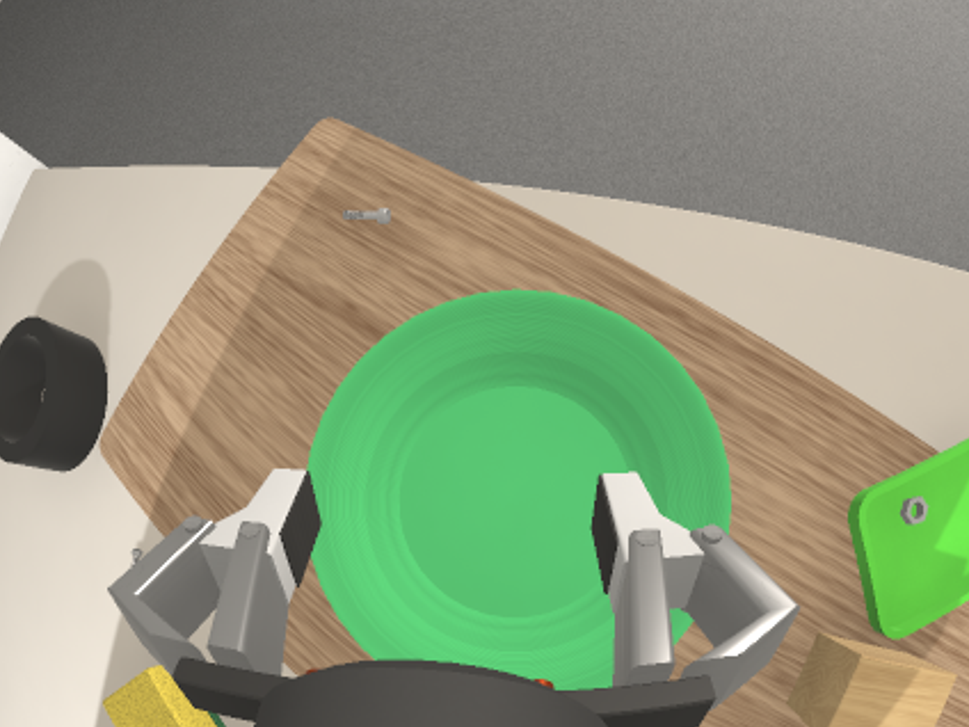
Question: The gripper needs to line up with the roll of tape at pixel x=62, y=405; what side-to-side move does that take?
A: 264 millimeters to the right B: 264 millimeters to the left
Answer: B

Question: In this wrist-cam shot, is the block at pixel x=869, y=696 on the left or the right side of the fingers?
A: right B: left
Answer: A

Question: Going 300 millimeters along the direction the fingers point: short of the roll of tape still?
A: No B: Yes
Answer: A

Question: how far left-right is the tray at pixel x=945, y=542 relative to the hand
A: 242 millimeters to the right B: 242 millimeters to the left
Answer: A

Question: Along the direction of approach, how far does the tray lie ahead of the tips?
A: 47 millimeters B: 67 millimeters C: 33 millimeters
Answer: C

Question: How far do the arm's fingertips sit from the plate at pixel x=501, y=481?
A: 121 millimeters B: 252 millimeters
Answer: A

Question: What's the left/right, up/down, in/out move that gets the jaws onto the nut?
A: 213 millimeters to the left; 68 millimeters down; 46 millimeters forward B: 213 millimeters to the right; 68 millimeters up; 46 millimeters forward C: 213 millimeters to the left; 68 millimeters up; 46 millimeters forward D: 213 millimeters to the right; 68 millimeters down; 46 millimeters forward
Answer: D

